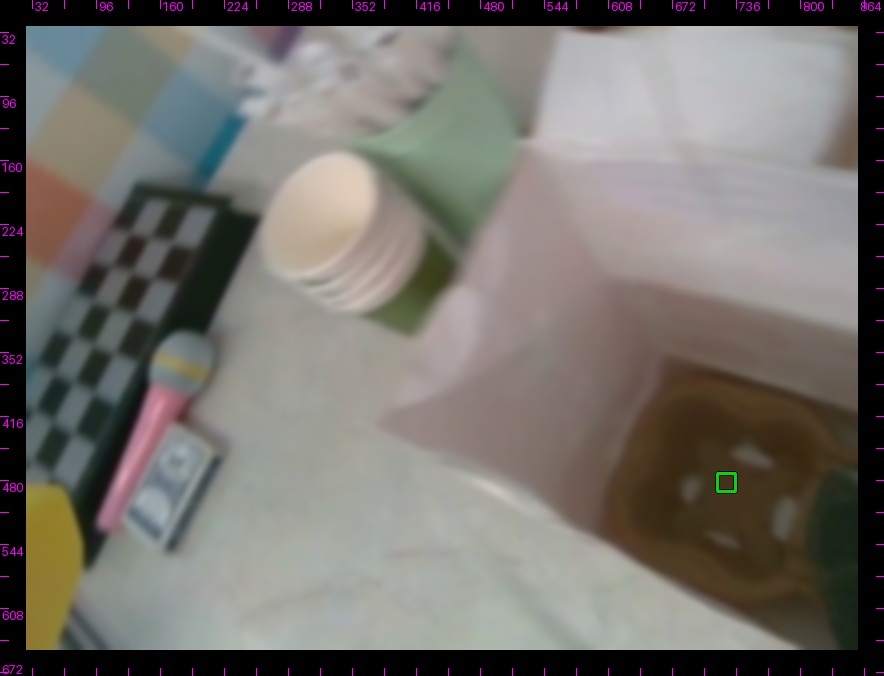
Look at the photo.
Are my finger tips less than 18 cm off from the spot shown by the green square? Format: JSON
{"answer": false}

